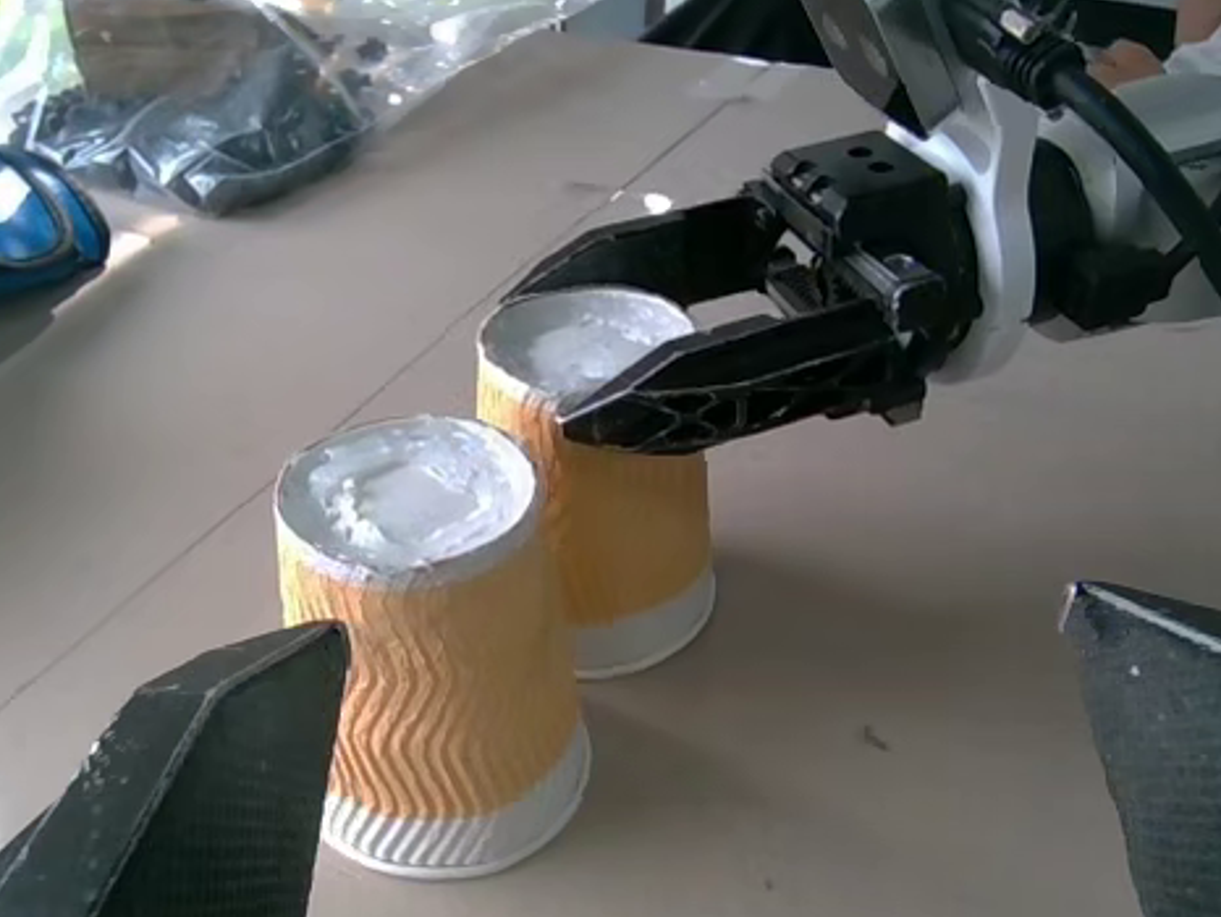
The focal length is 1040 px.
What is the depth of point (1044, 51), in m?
0.197
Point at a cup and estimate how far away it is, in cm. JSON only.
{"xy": [407, 520], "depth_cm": 20.1}
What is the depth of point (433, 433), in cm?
21.5
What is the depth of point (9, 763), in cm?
26.0
